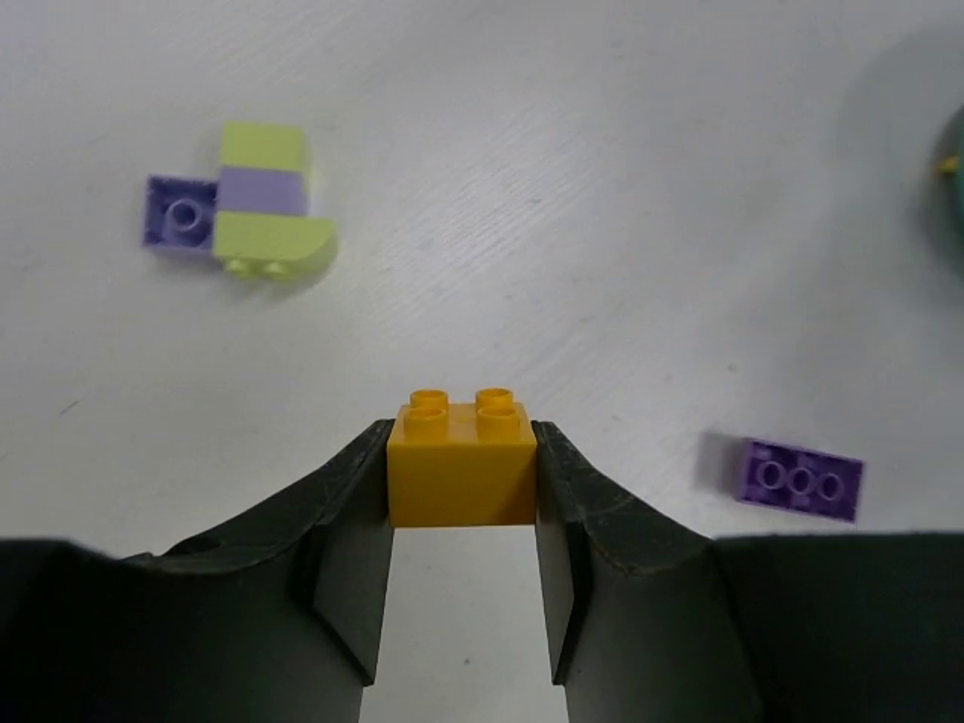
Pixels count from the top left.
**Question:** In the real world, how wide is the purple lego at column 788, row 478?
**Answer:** I'd put it at 3.1 centimetres.

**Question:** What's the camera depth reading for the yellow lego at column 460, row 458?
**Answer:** Depth: 12.5 centimetres.

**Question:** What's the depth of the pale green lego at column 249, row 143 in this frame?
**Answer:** Roughly 24.7 centimetres from the viewpoint.

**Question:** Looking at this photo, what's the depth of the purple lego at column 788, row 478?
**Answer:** Looks like 28.4 centimetres.

